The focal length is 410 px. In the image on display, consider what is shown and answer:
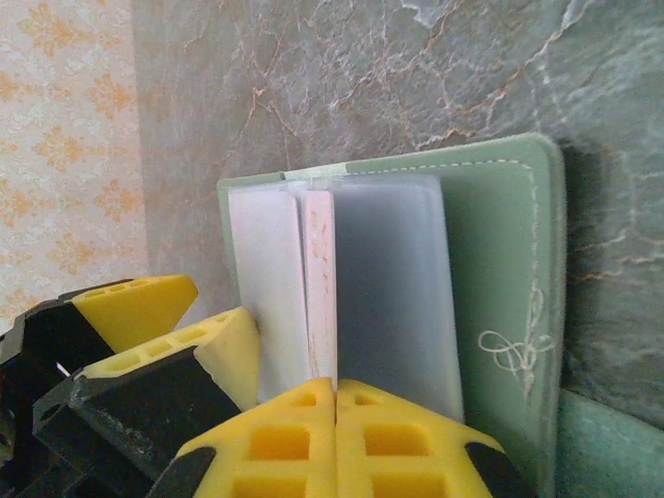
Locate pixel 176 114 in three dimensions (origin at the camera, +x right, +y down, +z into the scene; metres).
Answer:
(-0.126, -0.104, 0.319)

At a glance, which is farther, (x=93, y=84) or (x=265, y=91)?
(x=93, y=84)

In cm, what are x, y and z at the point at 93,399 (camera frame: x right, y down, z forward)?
(-7.0, 4.4, 11.5)

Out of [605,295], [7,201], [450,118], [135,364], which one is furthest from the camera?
[7,201]

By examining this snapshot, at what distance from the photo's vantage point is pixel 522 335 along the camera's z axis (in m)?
0.069

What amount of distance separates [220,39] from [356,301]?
0.173 meters

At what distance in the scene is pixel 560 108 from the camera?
6.3 centimetres

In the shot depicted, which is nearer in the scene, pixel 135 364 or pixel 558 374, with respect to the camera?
pixel 558 374

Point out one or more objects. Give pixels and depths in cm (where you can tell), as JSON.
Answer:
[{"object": "table", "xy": [415, 73], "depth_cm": 9.0}, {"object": "credit card", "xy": [320, 280]}, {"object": "card holder", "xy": [498, 259], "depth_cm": 7.2}]

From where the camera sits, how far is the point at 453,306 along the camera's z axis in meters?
0.082

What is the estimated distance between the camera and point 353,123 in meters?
0.112

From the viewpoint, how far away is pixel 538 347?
6.6 centimetres

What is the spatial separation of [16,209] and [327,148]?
1.840 feet

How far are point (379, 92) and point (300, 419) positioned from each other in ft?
0.254

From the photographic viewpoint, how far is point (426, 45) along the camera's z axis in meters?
0.086

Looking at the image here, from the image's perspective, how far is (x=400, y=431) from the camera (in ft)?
0.233

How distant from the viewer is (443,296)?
0.079m

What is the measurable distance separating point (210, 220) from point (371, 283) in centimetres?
18.7
